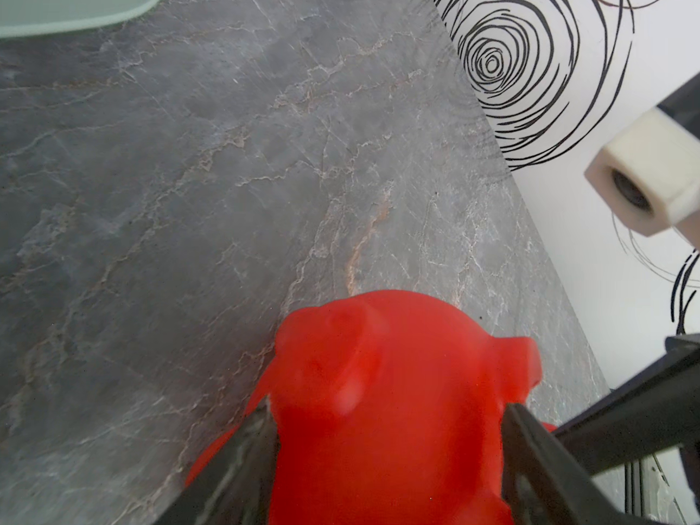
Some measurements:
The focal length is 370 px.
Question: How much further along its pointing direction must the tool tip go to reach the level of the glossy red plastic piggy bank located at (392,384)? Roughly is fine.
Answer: ~1 centimetre

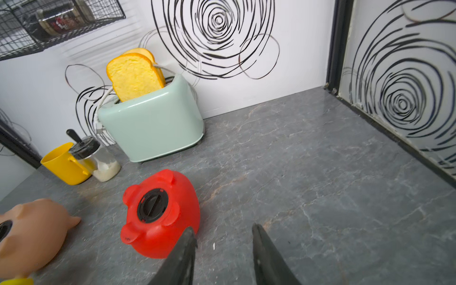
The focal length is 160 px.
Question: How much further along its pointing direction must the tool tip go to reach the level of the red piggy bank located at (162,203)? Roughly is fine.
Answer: ~9 centimetres

